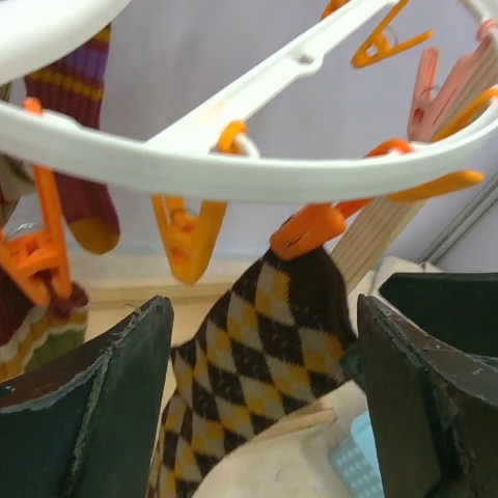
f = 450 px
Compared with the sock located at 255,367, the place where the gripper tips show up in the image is higher.
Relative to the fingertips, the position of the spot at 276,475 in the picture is lower.
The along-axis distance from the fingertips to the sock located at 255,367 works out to 2.5cm.
